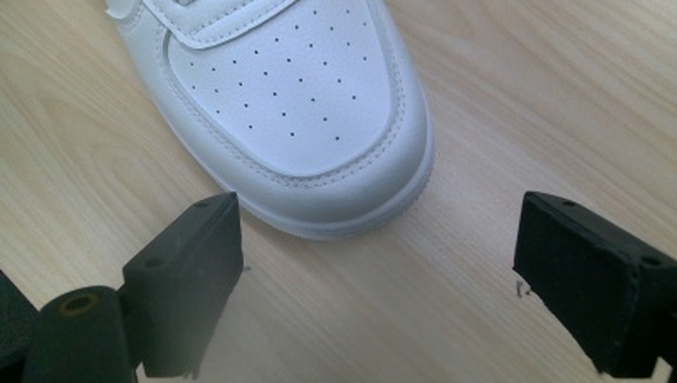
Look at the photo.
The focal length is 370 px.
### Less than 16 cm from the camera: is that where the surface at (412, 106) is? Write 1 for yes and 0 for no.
1

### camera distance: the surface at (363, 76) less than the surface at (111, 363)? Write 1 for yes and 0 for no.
0

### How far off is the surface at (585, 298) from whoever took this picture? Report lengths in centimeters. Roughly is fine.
7 cm

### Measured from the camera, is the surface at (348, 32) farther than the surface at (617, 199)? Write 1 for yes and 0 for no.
0

